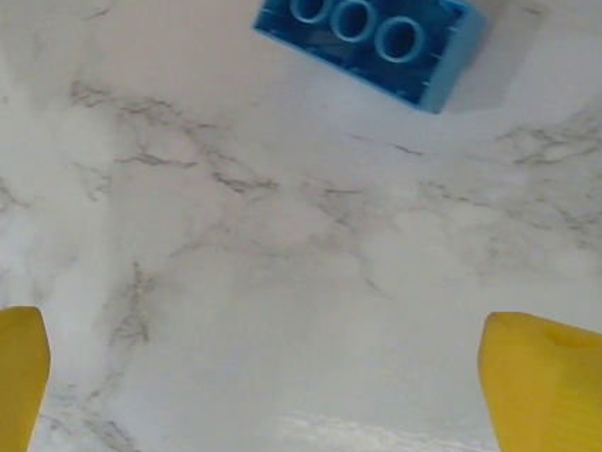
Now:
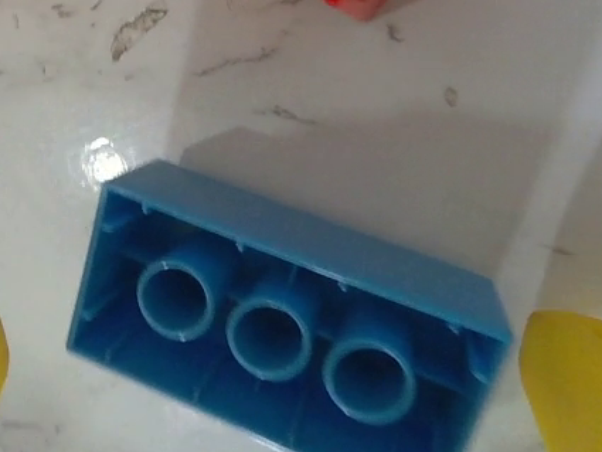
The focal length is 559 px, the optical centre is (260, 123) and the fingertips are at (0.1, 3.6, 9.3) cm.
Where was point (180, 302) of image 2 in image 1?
[313, 5]
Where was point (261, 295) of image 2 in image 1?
out of view
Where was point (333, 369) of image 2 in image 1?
[382, 34]
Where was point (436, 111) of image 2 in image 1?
out of view
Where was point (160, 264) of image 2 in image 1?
out of view
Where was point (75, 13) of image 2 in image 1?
out of view
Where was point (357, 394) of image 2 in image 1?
[392, 48]
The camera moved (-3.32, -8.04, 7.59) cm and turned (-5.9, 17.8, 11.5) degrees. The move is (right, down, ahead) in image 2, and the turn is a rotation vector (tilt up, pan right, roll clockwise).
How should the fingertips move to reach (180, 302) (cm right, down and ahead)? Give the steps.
In image 1: (313, 5)
Lens distortion: small
Corrected for the turn = (313, 5) rotated by (5.9, -17.8, -11.5) degrees = (105, -51)
Shift in y = -51 - 302 = -353 px
Pixels from centre = -51 - 123 = -174 px
Depth = (focal length · move down - pixels from centre · move ahead) / shift = (559 · (-8.04) - (-174) · 7.59) / (-353) = (-4494.36 - (-1320.66)) / (-353) = -3173.7 / (-353) = 9.0 cm
Right of the camera = (x - centre x) · depth / focal length = (180 - 260) · 9.0 / 559 = -1.3 cm
Down from the camera = (y - centre y) · depth / focal length = (302 - 123) · 9.0 / 559 = 2.9 cm
Offset = (right, down, depth) - fingertips = (-1.3, 2.9, 9.0) - (0.1, 3.6, 9.3) = (-1.4, -0.7, -0.3) cm
Between the fingers? yes
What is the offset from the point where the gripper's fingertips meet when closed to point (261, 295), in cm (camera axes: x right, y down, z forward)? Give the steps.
In image 1: out of view, so can't triangulate
Depth by eye ≈ 8.5 cm
Right of the camera = (x - centre x) · depth / focal length = (261 - 260) · 8.5 / 559 = 0.0 cm
Down from the camera = (y - centre y) · depth / focal length = (295 - 123) · 8.5 / 559 = 2.6 cm
Offset = (right, down, depth) - fingertips = (0.0, 2.6, 8.5) - (0.1, 3.6, 9.3) = (-0.1, -1.0, -0.8) cm
Between the fingers? maybe
